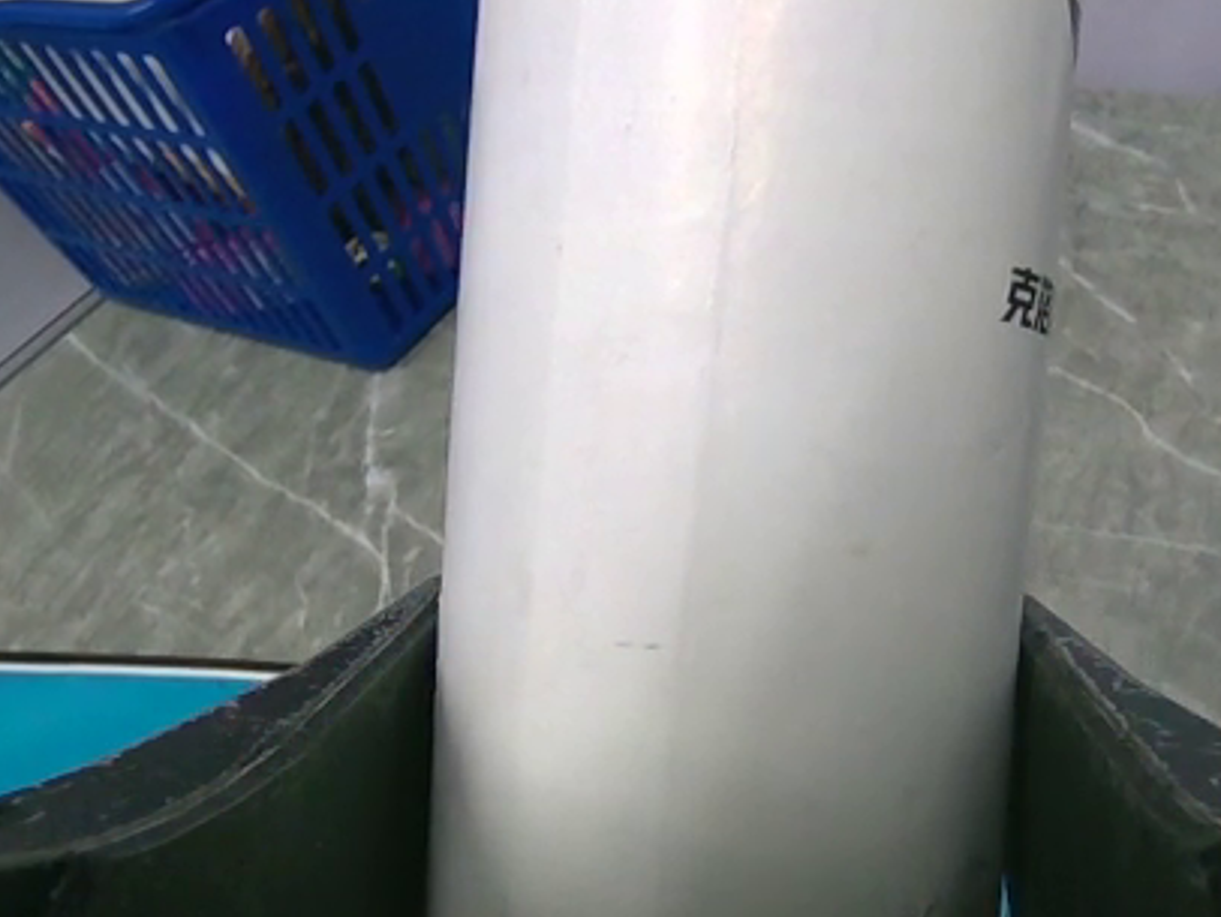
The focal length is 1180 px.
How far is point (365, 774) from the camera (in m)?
0.103
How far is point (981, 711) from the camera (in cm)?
11.2
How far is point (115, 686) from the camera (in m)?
0.408
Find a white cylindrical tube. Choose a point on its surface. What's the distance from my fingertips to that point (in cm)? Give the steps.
Where the fingertips would meet: pixel (740, 613), depth ≈ 14.9 cm
White cylindrical tube: pixel (780, 22), depth ≈ 9.7 cm
Ahead = object depth - fingertip depth = 9.7 - 14.9 = -5.2 cm
Right of the fingertips ≈ 0.5 cm
Down from the fingertips ≈ -5.5 cm
Straight-line distance = √(ahead² + right² + down²) = √((-5.2)² + 0.5² + (-5.5)²) = 7.6 cm
